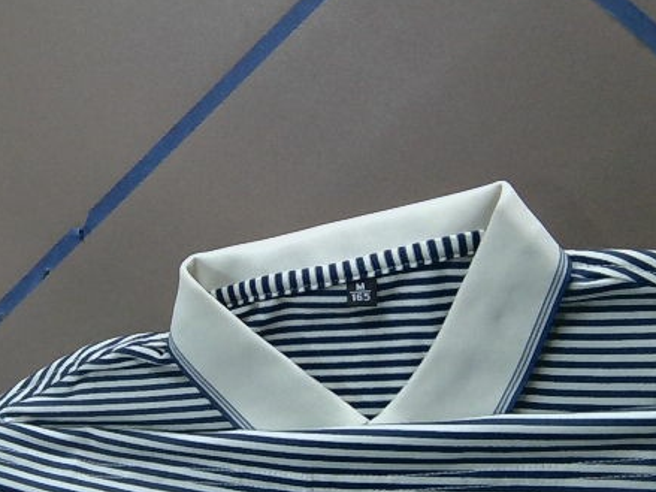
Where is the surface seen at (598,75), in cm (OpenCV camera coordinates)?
(12.1, -7.6, 32.5)

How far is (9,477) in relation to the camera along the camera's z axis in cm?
33.2

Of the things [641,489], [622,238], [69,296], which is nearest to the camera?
[641,489]

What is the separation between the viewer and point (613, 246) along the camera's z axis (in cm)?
31.1

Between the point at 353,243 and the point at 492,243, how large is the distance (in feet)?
0.207

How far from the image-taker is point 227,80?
366 millimetres

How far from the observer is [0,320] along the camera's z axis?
373mm

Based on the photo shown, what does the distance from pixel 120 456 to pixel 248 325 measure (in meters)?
0.092

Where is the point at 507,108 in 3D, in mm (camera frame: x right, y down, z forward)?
(83, -63, 331)

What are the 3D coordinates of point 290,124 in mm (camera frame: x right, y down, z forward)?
(-19, -61, 354)

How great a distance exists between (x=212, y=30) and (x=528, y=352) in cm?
22.9

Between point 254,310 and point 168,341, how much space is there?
0.159 feet

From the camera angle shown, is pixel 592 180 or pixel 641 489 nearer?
pixel 641 489

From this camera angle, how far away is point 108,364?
34.3cm

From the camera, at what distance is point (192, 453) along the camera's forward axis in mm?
323

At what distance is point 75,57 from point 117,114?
0.046m

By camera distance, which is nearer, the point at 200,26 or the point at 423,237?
the point at 423,237

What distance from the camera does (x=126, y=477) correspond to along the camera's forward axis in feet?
1.072

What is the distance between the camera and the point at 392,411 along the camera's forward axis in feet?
1.025

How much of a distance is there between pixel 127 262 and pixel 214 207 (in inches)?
2.20

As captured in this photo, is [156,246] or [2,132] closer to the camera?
[156,246]

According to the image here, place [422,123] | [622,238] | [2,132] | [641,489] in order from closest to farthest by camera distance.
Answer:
[641,489]
[622,238]
[422,123]
[2,132]

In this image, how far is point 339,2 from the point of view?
0.359 metres
